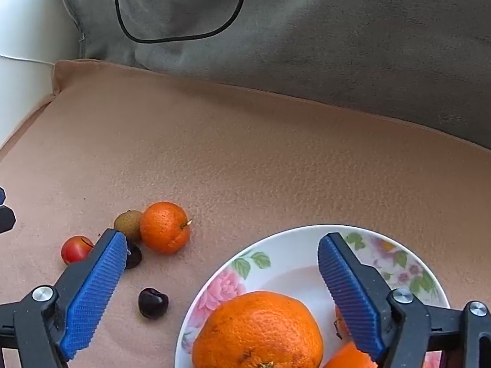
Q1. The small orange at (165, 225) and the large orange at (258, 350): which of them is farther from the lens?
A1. the small orange

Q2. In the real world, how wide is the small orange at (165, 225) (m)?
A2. around 0.039 meters

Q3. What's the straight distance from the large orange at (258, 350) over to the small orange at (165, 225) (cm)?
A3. around 11.9 centimeters

